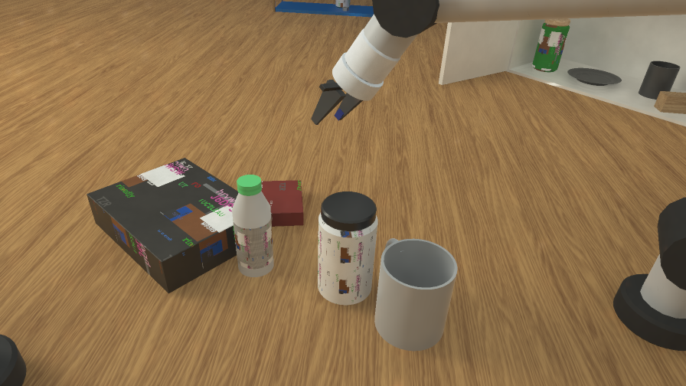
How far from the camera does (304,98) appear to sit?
1.19 meters

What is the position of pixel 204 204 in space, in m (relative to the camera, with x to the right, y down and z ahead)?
(-0.203, 0.016, 0.675)

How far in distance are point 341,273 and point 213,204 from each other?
237mm

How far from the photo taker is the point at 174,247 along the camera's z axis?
591mm

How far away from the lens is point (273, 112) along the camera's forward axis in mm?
1103

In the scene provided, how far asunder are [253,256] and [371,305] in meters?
0.17

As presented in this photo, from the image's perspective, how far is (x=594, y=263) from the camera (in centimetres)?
68.2

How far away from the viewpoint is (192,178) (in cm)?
73.5

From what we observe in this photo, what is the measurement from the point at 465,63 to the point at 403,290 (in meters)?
1.00

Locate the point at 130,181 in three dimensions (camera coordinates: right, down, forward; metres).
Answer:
(-0.331, -0.017, 0.719)

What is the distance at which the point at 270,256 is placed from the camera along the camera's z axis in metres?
0.63

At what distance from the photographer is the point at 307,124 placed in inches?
41.54

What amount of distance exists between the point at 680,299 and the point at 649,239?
22.9 centimetres

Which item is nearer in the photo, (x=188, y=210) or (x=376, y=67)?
(x=376, y=67)

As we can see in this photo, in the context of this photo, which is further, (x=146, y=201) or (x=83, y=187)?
(x=83, y=187)

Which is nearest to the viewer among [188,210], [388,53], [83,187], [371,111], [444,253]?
[444,253]

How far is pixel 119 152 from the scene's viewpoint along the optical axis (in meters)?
0.91
